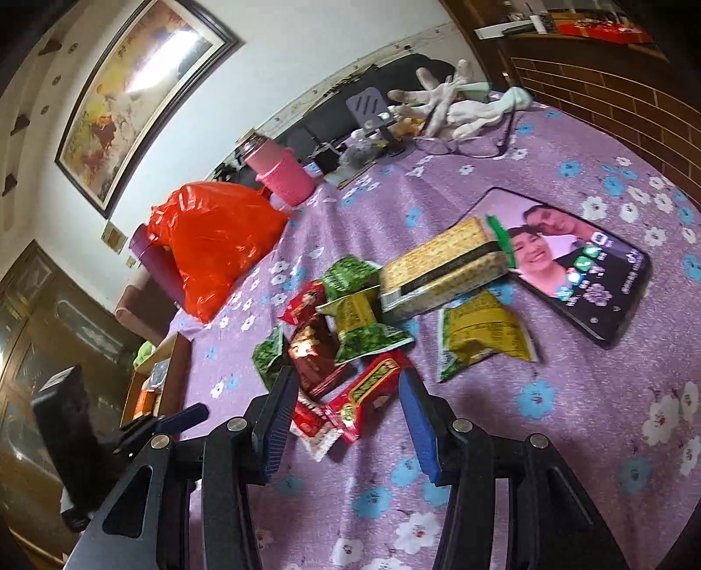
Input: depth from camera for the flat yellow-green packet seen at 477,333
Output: 130 millimeters
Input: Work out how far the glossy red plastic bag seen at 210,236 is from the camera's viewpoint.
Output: 407 millimeters
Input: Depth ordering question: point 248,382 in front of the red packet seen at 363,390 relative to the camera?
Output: no
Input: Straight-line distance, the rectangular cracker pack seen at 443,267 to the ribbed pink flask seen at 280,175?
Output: 412 millimeters
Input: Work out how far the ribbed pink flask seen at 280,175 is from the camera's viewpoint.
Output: 465 millimeters
